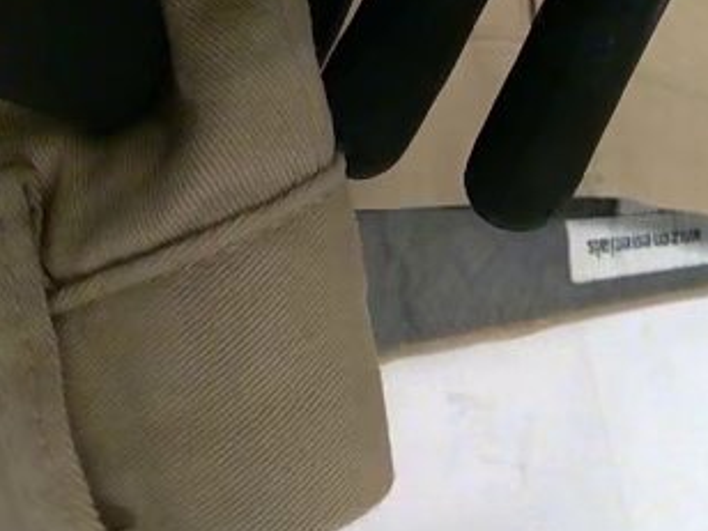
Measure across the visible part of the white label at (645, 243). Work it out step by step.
Real size ≈ 1.7 cm
Edge pixels: (642, 214), (650, 274)
Size in the image = √((650 − 642)² + (274 − 214)²) = 61 px
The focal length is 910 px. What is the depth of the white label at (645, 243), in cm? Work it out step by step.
Depth = focal length × real size / size in the image = 910 × 1.7 / 61 = 25.4 cm
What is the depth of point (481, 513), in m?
0.220
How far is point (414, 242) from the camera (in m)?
0.220
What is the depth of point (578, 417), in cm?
24.1
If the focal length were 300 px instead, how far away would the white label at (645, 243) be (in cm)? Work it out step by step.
Depth = focal length × real size / size in the image = 300 × 1.7 / 61 = 8.4 cm
